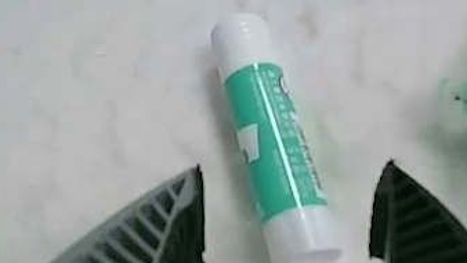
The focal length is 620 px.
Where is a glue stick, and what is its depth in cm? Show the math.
Position in the image: (274, 141)
Edges: (241, 152), (305, 134)
Span in the image = sqrt((305 - 241)^2 + (152 - 134)^2) = 66 px
True span ≈ 2.1 cm
Depth = focal length * true span / span in the image = 620 * 2.1 / 66 = 19.7 cm
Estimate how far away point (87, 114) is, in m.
0.23
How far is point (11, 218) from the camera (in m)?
0.22
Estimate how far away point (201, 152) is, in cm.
21.4
